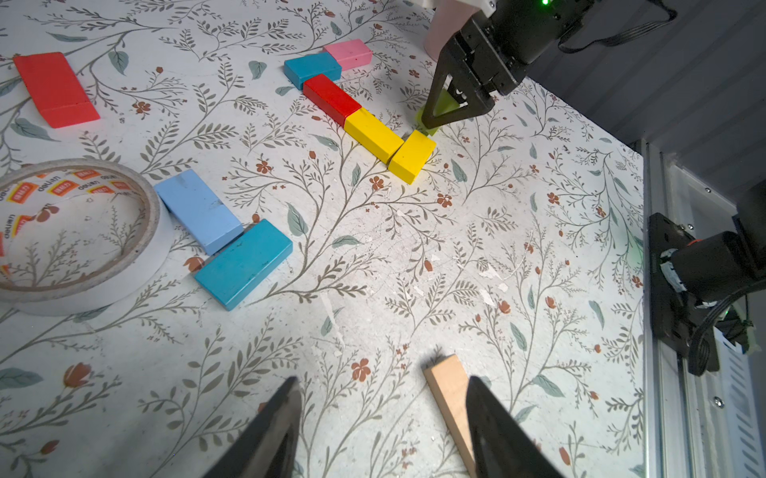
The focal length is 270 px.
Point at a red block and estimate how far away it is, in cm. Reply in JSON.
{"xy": [323, 92], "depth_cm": 28.7}
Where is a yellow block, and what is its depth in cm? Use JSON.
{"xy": [365, 128], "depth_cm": 28.1}
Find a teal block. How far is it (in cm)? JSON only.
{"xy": [243, 264], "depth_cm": 18.4}
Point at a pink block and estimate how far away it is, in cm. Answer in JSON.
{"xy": [352, 53], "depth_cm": 33.3}
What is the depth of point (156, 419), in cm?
14.7
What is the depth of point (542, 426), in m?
0.208
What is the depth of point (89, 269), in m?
0.169
